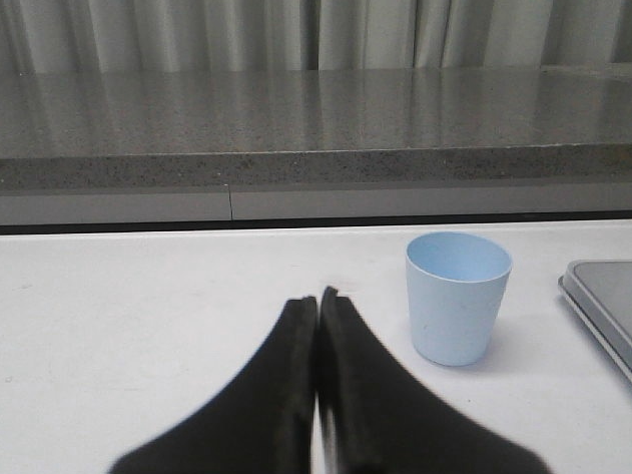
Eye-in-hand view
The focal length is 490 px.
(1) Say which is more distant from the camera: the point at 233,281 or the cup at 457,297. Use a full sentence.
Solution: Checking the point at 233,281 against the cup at 457,297, the farther from the camera turns out to be the point at 233,281.
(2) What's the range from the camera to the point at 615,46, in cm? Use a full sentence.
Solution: Along the camera's viewing axis, the point at 615,46 is 111.0 cm out.
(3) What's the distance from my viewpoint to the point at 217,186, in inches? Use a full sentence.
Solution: The point at 217,186 lies at roughly 22.3 in from the camera.
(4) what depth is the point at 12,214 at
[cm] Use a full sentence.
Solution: From the lens, the point at 12,214 is about 58.0 cm away.
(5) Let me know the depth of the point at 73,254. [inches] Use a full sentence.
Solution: Relative to the camera, the point at 73,254 sits at a depth of 21.4 in.
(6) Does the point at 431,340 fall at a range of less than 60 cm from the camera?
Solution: yes
